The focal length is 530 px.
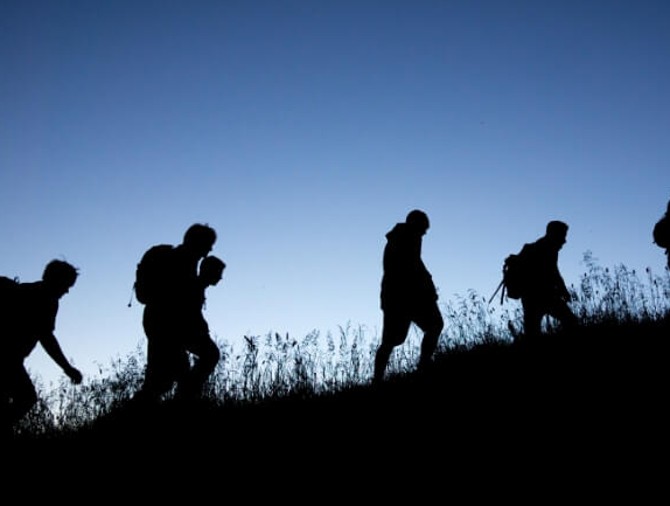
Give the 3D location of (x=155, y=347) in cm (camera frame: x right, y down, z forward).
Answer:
(-144, 75, 442)

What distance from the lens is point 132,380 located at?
260 inches

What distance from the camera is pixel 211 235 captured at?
4.74 m

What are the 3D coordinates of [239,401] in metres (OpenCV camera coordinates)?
(-0.94, 1.46, 5.50)

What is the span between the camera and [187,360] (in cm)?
459

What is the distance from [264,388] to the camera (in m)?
5.82

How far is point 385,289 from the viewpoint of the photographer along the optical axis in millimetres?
5440

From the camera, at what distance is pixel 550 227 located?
6.25 meters

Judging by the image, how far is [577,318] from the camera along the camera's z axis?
6651 mm

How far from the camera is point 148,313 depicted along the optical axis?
4451mm

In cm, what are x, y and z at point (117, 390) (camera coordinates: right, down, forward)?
(-252, 158, 644)

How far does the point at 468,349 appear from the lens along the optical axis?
670cm
